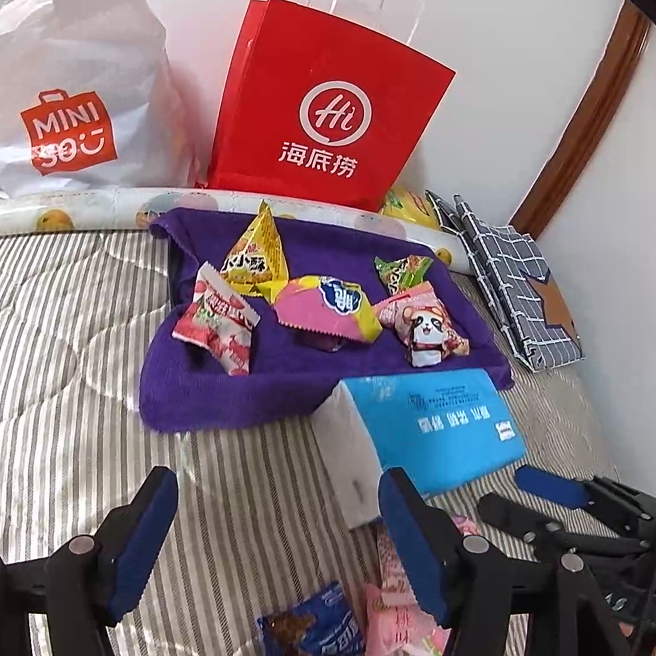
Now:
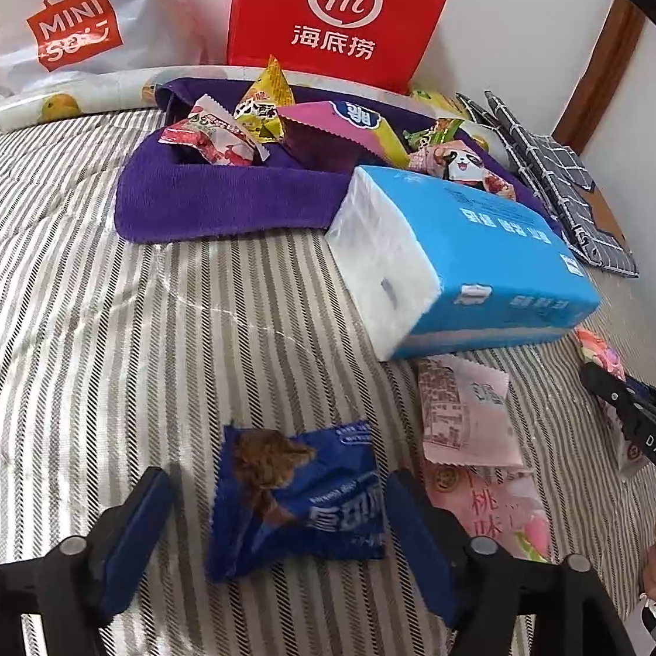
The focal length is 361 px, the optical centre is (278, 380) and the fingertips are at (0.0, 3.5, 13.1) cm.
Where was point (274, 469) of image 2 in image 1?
[293, 630]
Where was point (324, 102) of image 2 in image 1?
[314, 285]
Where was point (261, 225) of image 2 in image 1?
[260, 418]
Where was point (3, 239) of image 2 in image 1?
[31, 404]
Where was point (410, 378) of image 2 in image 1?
[370, 536]
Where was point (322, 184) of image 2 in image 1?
[310, 387]
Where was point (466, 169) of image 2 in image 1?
[429, 333]
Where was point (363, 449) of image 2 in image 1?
[341, 602]
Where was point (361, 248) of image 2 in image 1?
[338, 447]
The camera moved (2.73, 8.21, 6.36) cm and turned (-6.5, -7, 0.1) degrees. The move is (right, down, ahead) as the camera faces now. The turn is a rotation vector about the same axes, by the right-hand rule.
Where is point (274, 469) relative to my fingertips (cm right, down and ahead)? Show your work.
In image 1: (293, 630)
Lens distortion: too large to triangulate
Depth by eye ≈ 11.6 cm
Right of the camera = (x - centre x) · depth / focal length = (274 - 278) · 11.6 / 361 = -0.1 cm
Down from the camera = (y - centre y) · depth / focal length = (469 - 380) · 11.6 / 361 = 2.9 cm
From the fingertips = (right, down, depth) - fingertips = (-0.1, 2.9, 11.6) - (0.0, 3.5, 13.1) = (-0.1, -0.6, -1.5) cm
Would closing now pinch that exact spot? yes
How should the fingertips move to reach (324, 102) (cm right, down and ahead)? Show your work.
In image 1: (314, 285)
Lens distortion: too large to triangulate
Depth by eye ≈ 17.4 cm
Right of the camera ≈ 2.9 cm
Down from the camera ≈ -17.3 cm
From the fingertips = (right, down, depth) - fingertips = (2.9, -17.3, 17.4) - (0.0, 3.5, 13.1) = (2.9, -20.8, 4.3) cm
Would closing now pinch that exact spot? no
